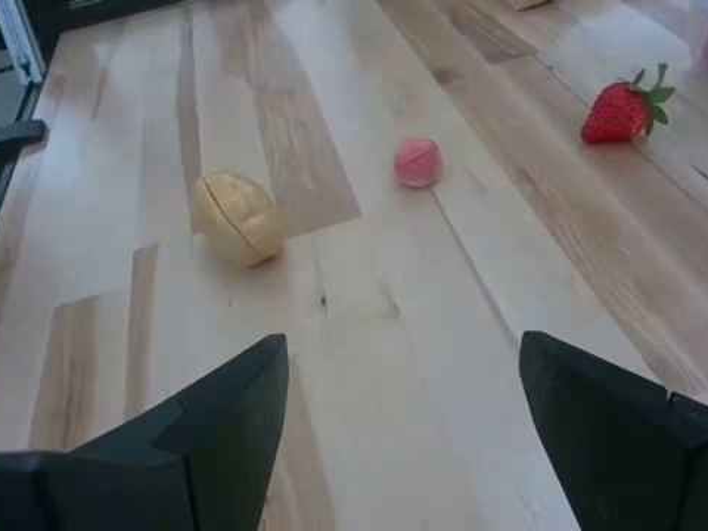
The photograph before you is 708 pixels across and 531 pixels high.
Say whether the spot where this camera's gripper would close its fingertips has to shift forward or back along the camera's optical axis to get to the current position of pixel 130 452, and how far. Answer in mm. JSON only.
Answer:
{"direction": "back", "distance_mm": 52}

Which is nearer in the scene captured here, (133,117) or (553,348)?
(553,348)

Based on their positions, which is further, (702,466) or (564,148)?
(564,148)

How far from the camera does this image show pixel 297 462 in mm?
191

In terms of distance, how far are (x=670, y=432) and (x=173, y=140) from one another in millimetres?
359

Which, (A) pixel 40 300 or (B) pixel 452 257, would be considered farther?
(A) pixel 40 300

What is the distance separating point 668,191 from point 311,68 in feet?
0.897

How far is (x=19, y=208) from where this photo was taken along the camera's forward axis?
32.8 centimetres

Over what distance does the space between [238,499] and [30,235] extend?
0.306 m

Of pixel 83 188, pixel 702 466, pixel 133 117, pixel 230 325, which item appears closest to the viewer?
pixel 702 466

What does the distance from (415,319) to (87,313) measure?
0.575ft

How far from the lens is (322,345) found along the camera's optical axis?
0.224 m

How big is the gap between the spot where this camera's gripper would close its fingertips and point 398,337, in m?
0.113

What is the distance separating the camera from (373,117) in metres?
0.335

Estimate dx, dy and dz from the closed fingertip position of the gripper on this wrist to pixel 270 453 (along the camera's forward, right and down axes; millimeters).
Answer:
(-19, -27, 16)

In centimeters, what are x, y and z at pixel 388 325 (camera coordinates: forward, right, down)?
(22.6, 1.6, 2.8)

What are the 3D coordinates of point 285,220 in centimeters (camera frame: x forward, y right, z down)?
(28.2, -4.0, -2.6)

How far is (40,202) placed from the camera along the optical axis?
32.9cm

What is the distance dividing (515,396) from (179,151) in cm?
27.8

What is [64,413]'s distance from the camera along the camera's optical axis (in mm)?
221

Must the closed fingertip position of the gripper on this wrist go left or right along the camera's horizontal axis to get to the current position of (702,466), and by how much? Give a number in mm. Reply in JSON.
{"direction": "right", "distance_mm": 30}

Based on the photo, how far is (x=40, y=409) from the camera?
0.224 m

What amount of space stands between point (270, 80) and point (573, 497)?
0.375m

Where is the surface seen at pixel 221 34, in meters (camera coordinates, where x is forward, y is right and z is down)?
(0.461, -0.127, -0.222)

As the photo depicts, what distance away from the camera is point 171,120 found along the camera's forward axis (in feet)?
1.222

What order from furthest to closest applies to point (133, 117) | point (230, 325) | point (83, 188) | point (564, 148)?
1. point (133, 117)
2. point (83, 188)
3. point (564, 148)
4. point (230, 325)

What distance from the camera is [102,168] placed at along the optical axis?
34.5 centimetres
